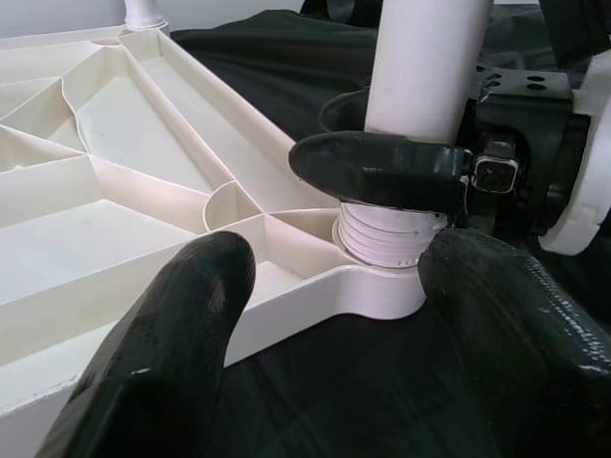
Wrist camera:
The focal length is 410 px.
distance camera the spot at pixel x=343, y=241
Its depth is about 11.8 cm.
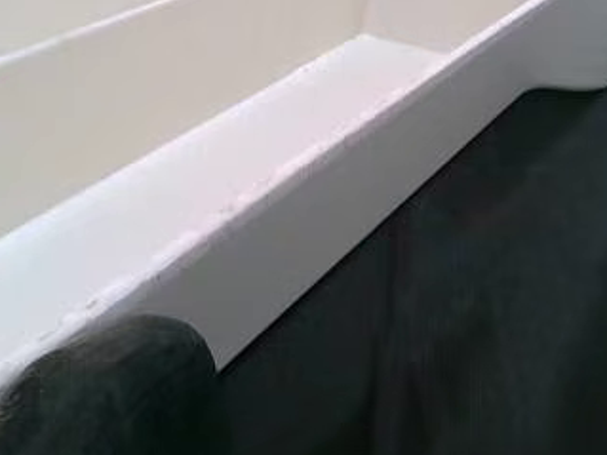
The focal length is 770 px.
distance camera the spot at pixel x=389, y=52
Its depth is about 22.2 cm.
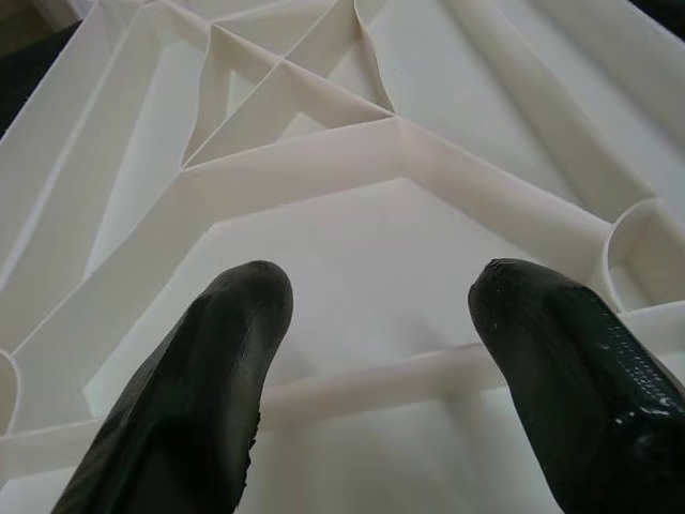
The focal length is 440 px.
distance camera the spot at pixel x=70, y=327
Its depth is about 13.8 cm.
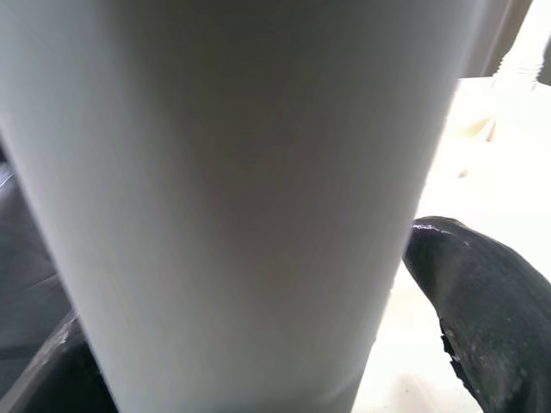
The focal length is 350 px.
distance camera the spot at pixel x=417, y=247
Its depth is about 7.9 cm.
